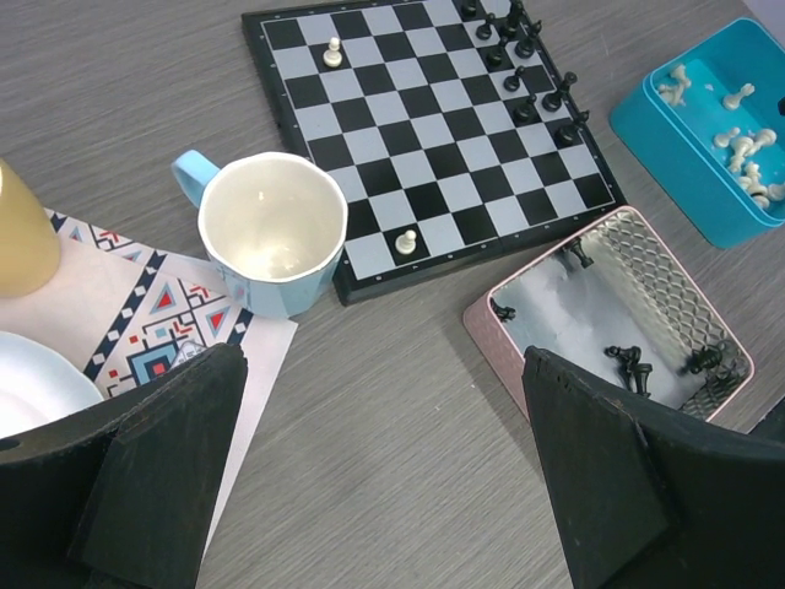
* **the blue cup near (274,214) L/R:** left
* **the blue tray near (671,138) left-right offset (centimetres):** 26.6 to the right
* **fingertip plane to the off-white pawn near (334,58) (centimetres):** 35.0
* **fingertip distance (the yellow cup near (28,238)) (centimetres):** 26.6
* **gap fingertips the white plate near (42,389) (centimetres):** 26.0
